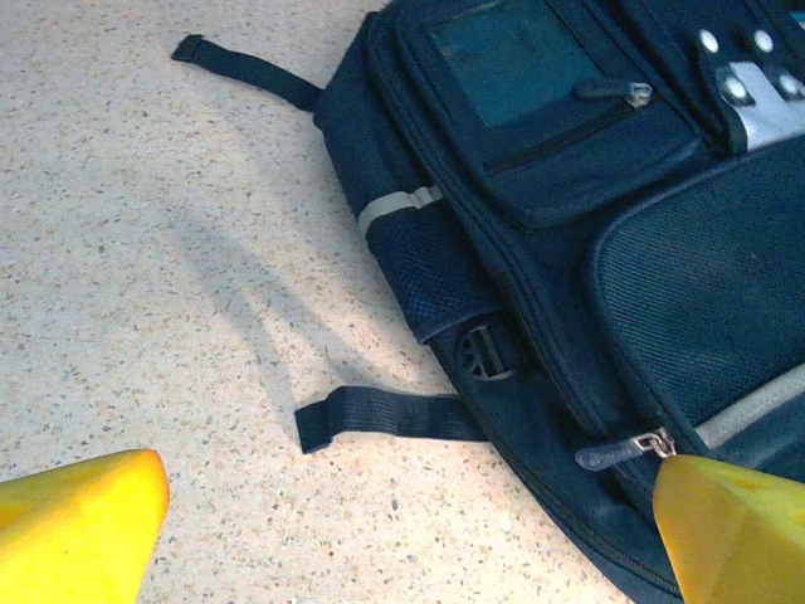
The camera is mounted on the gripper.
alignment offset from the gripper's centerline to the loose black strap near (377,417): 0.7 inches left, 4.1 inches down
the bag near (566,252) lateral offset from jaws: 3.1 inches right
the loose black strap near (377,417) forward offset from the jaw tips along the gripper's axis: 5.5 inches
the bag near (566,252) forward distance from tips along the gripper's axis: 6.4 inches
